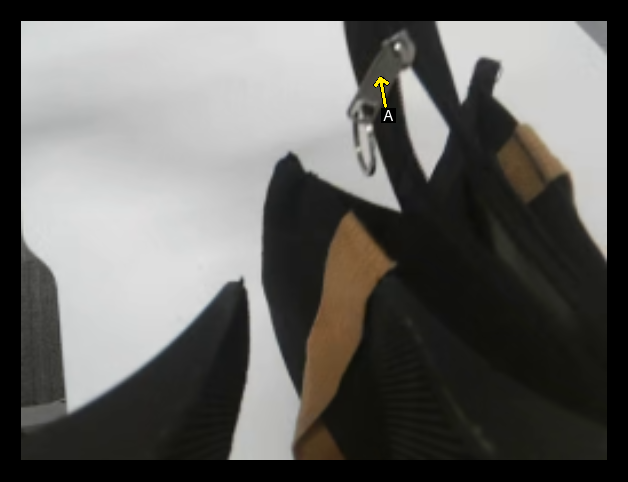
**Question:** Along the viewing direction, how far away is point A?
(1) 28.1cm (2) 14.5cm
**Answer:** 2

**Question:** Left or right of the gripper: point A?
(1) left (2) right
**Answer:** 2

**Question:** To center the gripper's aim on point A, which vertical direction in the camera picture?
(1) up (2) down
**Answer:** 1

